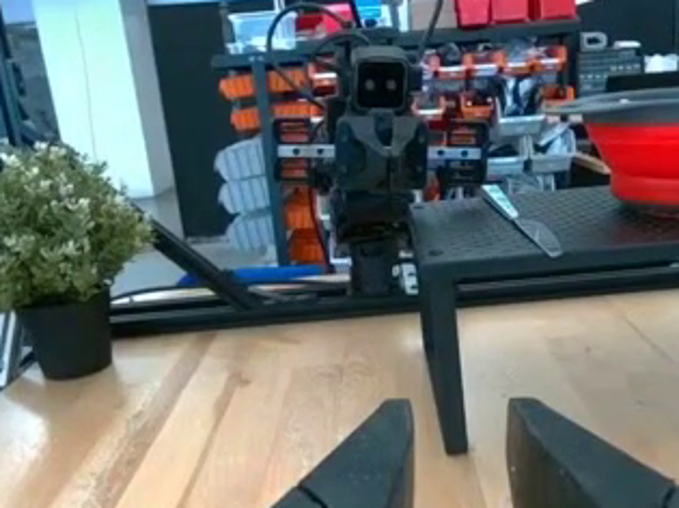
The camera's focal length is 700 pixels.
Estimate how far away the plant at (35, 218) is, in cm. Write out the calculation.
Actual size ≈ 13.8 cm
Opposite edges: (35, 147), (35, 304)
Size in the image = 304 - 147 = 157 px
Depth = focal length * actual size / size in the image = 700 * 13.8 / 157 = 61.5 cm
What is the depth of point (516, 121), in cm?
221.9
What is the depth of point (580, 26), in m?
2.222
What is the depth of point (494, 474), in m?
0.446
